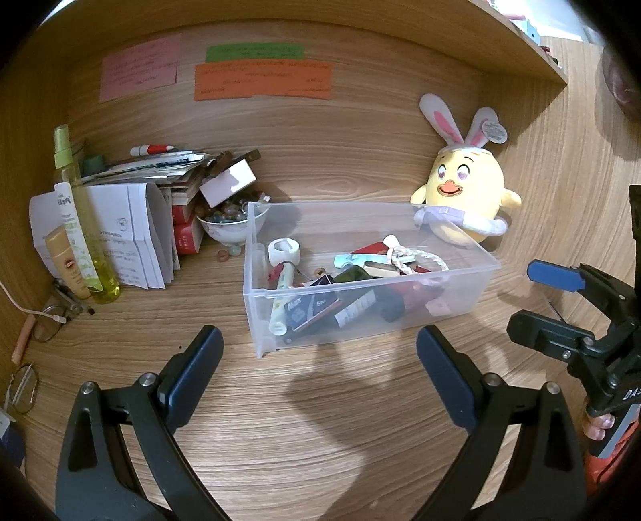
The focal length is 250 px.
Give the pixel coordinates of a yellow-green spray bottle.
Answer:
[82,225]

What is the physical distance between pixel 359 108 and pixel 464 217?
0.238 metres

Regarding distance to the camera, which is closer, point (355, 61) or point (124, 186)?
point (124, 186)

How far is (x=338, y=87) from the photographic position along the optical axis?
1.043 ft

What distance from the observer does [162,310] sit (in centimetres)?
22.8

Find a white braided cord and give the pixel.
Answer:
[417, 257]

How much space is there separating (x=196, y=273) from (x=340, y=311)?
20.0 centimetres

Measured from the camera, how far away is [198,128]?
30.0cm

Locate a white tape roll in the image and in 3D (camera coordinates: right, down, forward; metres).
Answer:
(283, 249), at (-0.046, -0.012, 0.310)

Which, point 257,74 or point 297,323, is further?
point 257,74

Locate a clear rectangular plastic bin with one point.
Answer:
(361,297)

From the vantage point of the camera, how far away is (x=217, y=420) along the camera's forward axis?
0.145 meters

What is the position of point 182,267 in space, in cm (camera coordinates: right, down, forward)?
(-18.4, 1.1, 29.3)

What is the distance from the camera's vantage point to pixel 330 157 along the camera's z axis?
0.383 m

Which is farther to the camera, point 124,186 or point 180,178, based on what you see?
point 180,178

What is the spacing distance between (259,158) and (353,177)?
0.166 metres

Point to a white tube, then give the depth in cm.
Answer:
(281, 305), 16.7 cm

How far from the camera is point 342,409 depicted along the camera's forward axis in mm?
165

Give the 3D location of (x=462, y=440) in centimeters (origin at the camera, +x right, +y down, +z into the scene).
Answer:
(11.4, 14.5, 13.2)

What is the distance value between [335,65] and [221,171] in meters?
0.239

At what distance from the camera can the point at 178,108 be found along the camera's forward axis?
0.893 ft

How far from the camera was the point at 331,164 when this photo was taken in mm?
390
